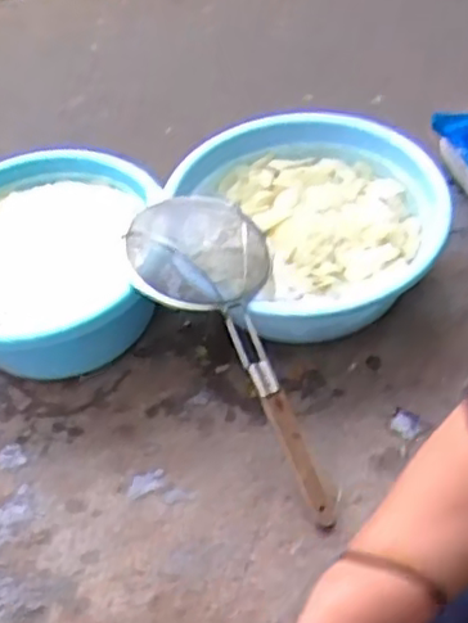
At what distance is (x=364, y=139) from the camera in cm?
116.4

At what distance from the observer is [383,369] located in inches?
40.83

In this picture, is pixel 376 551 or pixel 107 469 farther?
pixel 107 469

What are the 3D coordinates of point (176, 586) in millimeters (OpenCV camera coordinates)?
(-65, 312, 856)

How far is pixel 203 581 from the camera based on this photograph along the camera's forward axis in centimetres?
86.0

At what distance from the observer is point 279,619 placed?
0.828 meters

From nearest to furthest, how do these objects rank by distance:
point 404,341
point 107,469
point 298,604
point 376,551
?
point 376,551, point 298,604, point 107,469, point 404,341

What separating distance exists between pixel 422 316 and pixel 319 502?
13.62 inches

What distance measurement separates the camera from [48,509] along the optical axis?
3.071 feet

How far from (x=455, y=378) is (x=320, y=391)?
18.6 cm

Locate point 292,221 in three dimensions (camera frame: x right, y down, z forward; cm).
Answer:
(8.2, -12.5, 106.8)

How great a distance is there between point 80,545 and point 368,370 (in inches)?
17.19

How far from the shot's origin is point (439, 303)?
43.93 inches

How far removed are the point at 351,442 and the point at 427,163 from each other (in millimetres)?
464

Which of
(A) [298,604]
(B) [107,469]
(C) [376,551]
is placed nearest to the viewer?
(C) [376,551]

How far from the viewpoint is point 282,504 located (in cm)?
92.4

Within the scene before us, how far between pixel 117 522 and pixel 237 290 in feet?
1.116

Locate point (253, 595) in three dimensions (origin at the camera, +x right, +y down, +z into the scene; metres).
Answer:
(0.022, 0.318, 0.845)

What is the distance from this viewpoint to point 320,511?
890 mm

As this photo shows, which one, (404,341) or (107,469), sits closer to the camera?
(107,469)

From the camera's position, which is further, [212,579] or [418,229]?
[418,229]

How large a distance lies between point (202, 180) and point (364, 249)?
11.20 inches

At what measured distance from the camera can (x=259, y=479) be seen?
0.962 meters
